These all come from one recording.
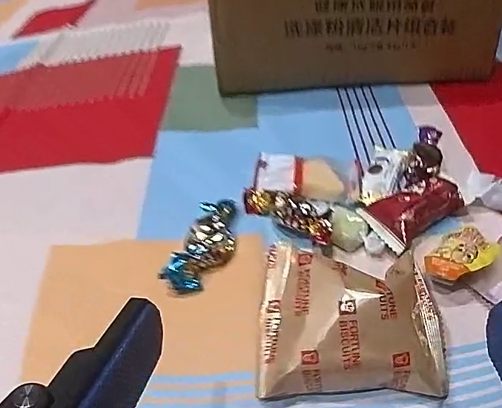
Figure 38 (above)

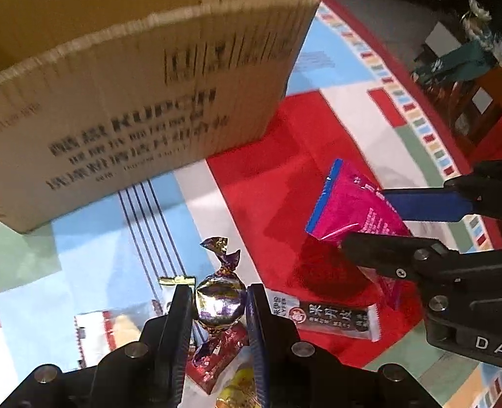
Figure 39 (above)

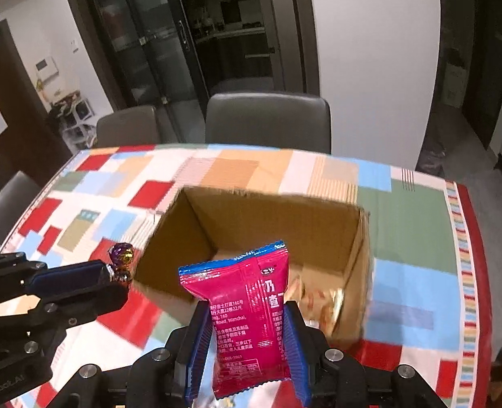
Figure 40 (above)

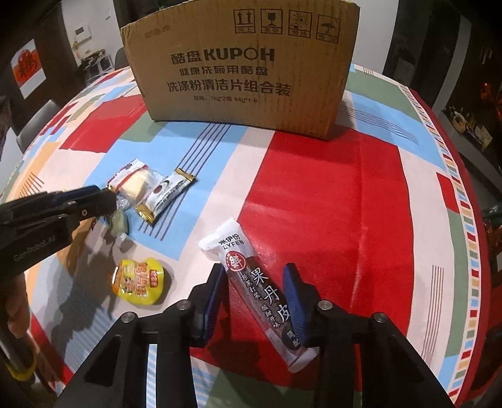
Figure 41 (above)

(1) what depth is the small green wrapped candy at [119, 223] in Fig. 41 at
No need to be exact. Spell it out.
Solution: fourteen centimetres
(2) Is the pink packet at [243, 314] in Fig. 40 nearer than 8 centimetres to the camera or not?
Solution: nope
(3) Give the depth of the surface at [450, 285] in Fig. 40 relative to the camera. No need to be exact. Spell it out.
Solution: thirty centimetres
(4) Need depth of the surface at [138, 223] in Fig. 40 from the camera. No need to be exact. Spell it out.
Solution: fifty-two centimetres
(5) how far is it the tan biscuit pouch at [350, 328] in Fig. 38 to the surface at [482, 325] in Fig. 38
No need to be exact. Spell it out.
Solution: eight centimetres
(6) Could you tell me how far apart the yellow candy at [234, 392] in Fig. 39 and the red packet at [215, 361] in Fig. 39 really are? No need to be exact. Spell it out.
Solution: three centimetres
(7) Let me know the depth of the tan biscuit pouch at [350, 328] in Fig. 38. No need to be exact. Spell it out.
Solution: seventeen centimetres
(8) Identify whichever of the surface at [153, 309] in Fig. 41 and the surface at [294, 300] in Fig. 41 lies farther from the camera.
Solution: the surface at [153, 309] in Fig. 41
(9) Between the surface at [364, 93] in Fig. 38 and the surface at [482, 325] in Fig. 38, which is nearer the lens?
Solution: the surface at [482, 325] in Fig. 38
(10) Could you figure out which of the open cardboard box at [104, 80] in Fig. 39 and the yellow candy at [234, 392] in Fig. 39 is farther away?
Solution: the yellow candy
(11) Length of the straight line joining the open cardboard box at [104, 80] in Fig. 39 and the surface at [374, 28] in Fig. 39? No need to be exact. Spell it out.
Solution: two hundred twenty-eight centimetres
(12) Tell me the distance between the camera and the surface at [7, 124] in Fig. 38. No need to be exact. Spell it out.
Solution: thirty-six centimetres
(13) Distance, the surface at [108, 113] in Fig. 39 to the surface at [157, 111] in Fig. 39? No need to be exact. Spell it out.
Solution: three centimetres
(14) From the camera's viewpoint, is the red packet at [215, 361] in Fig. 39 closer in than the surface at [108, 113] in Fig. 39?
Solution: nope
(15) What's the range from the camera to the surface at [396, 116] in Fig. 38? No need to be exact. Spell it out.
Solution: thirty-two centimetres
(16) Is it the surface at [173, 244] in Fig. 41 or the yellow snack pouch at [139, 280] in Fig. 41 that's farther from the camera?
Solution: the surface at [173, 244] in Fig. 41
